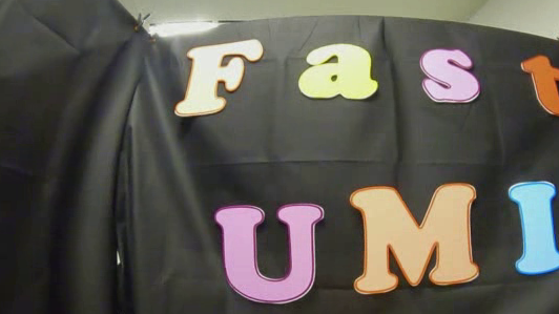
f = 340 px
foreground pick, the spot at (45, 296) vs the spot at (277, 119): The spot at (45, 296)
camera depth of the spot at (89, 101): 84.6 cm
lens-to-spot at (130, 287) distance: 81.8 cm
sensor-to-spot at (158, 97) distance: 107.1 cm
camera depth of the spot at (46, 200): 63.8 cm
